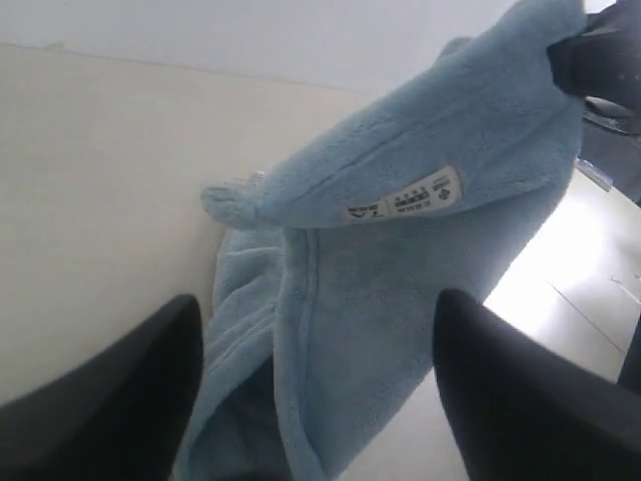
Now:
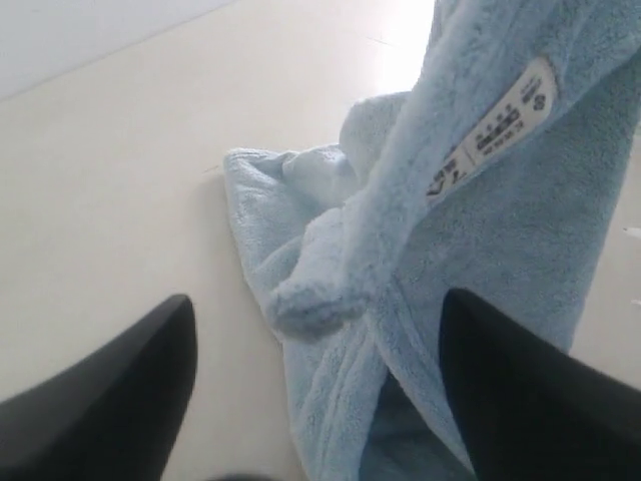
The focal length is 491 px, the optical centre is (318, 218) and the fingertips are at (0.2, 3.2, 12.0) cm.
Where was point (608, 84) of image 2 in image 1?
[498, 206]
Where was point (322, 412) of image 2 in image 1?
[217, 354]
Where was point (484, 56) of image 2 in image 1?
[386, 126]
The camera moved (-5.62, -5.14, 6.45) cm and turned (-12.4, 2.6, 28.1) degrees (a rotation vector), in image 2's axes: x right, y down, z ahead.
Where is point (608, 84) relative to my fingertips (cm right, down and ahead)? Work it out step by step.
In image 1: (498, 206)
Lens distortion: small
With the camera's turn undone = (498, 206) rotated by (12.4, -2.6, -28.1) degrees = (428, 20)
Parallax in x = 428 − 608 = -180 px
Pixels from centre = 428 − 318 = 110 px
Depth = (focal length × move right − pixels from centre × move ahead) / parallax = (491 × (-5.62) − 110 × 6.45) / (-180) = (-2759.42 − 709.5) / (-180) = -3468.92 / (-180) = 19.3 cm
Right of the camera ≈ 11.2 cm
Down from the camera ≈ -5.2 cm
From the fingertips = (right, down, depth) − fingertips = (11.2, -5.2, 19.3) − (0.2, 3.2, 12.0) = (11.0, -8.4, 7.3) cm
Would closing now pinch that exact spot? no
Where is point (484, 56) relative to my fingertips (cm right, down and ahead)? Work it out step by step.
In image 1: (386, 126)
Lens distortion: small
With the camera's turn undone = (386, 126) rotated by (12.4, -2.6, -28.1) degrees = (287, -4)
Parallax in x = 287 − 484 = -197 px
Pixels from centre = 287 − 318 = -31 px
Depth = (focal length × move right − pixels from centre × move ahead) / parallax = (491 × (-5.62) − (-31) × 6.45) / (-197) = (-2759.42 − (-199.95)) / (-197) = -2559.47 / (-197) = 13.0 cm
Right of the camera = (x − centre x) × depth / focal length = (484 − 318) × 13.0 / 491 = 4.4 cm
Down from the camera = (y − centre y) × depth / focal length = (56 − 218) × 13.0 / 491 = -4.3 cm
From the fingertips = (right, down, depth) − fingertips = (4.4, -4.3, 13.0) − (0.2, 3.2, 12.0) = (4.2, -7.5, 1.0) cm
Would closing now pinch that exact spot? no
